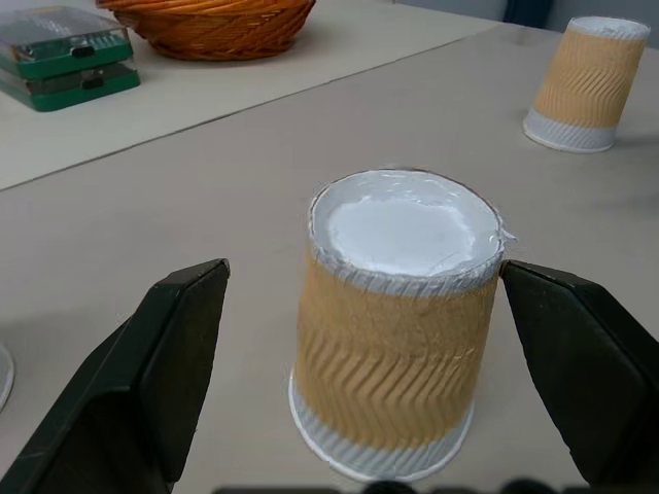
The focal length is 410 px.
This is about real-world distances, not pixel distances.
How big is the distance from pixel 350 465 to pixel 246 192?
7.05 inches

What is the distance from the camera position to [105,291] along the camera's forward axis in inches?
7.61

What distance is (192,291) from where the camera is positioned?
0.08 meters

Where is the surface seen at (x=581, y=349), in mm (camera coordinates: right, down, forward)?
(44, 18, 71)

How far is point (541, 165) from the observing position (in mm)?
295

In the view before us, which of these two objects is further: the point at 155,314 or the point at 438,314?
the point at 438,314

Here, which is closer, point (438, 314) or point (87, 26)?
point (438, 314)

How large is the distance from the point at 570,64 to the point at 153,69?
1.372ft

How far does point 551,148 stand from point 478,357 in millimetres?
260

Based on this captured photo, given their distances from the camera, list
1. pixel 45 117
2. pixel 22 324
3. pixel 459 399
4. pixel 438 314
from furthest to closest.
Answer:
pixel 45 117 → pixel 22 324 → pixel 459 399 → pixel 438 314

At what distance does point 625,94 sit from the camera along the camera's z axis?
0.29 meters

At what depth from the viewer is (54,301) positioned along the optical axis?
18.8cm

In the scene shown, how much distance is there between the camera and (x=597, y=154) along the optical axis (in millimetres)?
308

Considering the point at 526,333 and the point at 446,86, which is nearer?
the point at 526,333

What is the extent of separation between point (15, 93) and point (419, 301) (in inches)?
18.03

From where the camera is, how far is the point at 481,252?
10.0 centimetres

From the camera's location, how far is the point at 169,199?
0.841ft

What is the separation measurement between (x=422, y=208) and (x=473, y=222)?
0.57 inches

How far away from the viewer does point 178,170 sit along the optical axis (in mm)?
284

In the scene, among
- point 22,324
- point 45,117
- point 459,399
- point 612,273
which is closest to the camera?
point 459,399

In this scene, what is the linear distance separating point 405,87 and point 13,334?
1.248 feet

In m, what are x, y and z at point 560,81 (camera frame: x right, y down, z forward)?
(0.173, -0.125, 0.301)

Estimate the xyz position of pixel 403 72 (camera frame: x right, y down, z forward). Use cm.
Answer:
(8.3, -19.8, 45.5)
